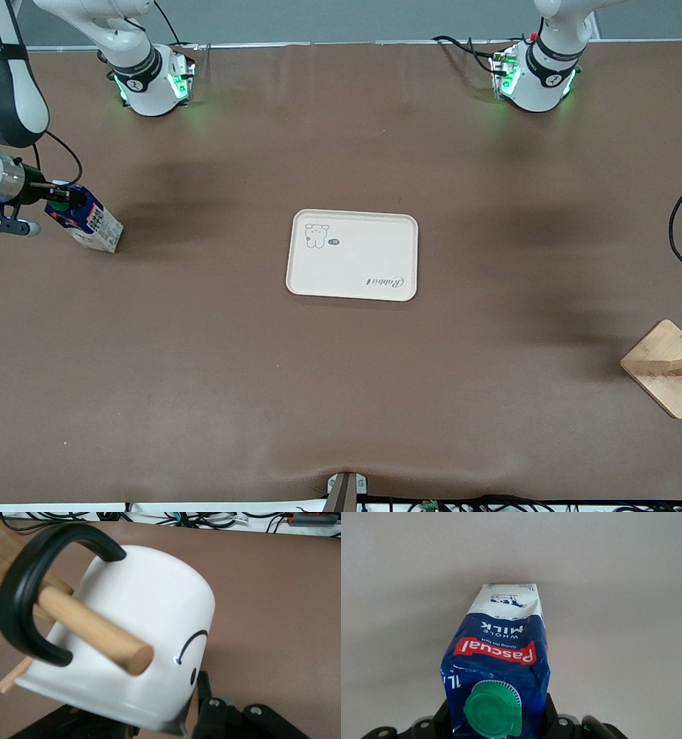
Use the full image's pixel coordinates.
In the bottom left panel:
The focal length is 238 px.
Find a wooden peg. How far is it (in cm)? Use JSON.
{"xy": [94, 633], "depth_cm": 7.9}
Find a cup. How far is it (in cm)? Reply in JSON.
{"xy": [146, 630], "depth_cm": 10.8}
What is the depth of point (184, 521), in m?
0.48
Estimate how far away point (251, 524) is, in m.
0.50
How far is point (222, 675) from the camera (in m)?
0.39
